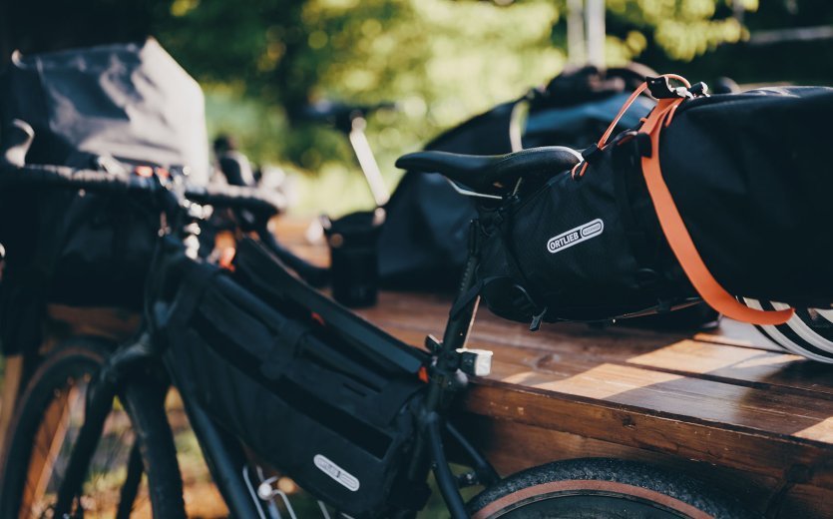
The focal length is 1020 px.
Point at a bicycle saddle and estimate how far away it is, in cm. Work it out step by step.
Location: (492, 166)
Opposite edges: (396, 166), (580, 160)
Size in the image = √((580 - 396)² + (166 - 160)²) = 184 px
Actual size ≈ 25.6 cm
Distance = focal length × actual size / size in the image = 1020 × 25.6 / 184 = 141.9 cm
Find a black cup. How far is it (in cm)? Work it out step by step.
Location: (354, 257)
Opposite edges: (354, 306), (355, 213)
Size in the image = √((355 - 354)² + (306 - 213)²) = 93 px
Actual size ≈ 19.4 cm
Distance = focal length × actual size / size in the image = 1020 × 19.4 / 93 = 212.8 cm
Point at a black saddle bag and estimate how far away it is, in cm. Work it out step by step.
Location: (579, 252)
Opposite edges: (479, 250), (672, 256)
Size in the image = √((672 - 479)² + (256 - 250)²) = 193 px
Actual size ≈ 25.6 cm
Distance = focal length × actual size / size in the image = 1020 × 25.6 / 193 = 135.3 cm
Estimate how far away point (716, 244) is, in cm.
124.6
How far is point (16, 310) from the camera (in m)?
1.96
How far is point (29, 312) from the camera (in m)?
1.97
